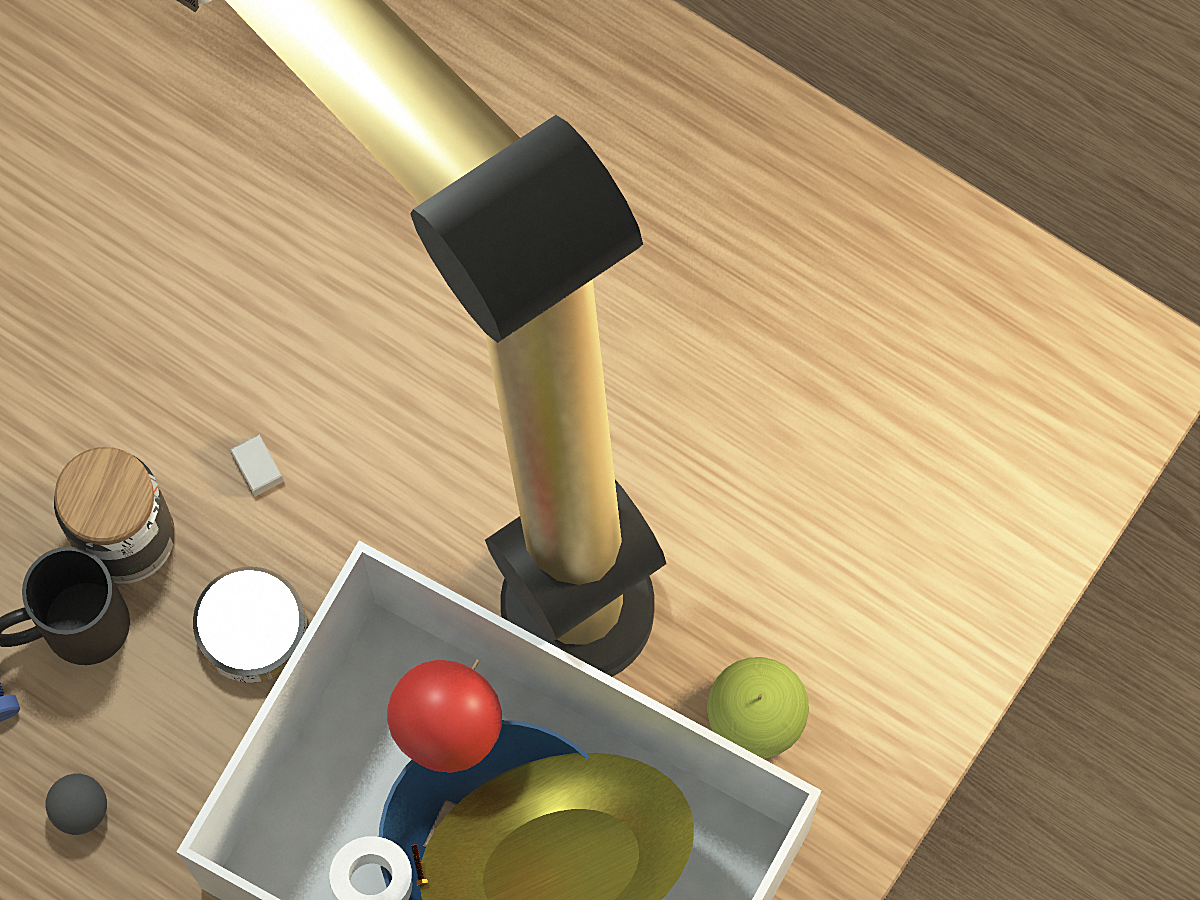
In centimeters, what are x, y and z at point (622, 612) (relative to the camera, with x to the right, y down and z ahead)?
(1.7, 12.3, 287.7)

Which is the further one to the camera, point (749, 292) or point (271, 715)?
point (749, 292)

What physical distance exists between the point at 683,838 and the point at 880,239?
0.55 meters

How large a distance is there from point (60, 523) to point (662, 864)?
0.52 m

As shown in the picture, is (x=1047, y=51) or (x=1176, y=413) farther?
(x=1047, y=51)

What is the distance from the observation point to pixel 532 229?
208.5 centimetres

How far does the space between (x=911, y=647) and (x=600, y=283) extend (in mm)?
377

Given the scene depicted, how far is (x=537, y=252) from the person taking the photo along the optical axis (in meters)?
2.09

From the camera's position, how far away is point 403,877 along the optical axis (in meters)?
2.76

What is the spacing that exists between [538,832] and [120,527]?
38.1 centimetres

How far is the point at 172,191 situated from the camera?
3004 millimetres

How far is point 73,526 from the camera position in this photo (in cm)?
279.8

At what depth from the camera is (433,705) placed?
2.73 metres

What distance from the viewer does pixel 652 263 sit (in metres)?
2.99

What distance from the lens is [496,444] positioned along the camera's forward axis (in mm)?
2948

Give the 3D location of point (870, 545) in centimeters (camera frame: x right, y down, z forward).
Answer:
(20.9, 7.4, 292.6)

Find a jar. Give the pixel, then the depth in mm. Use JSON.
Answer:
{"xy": [115, 512], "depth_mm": 2801}

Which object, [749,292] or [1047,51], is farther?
[1047,51]
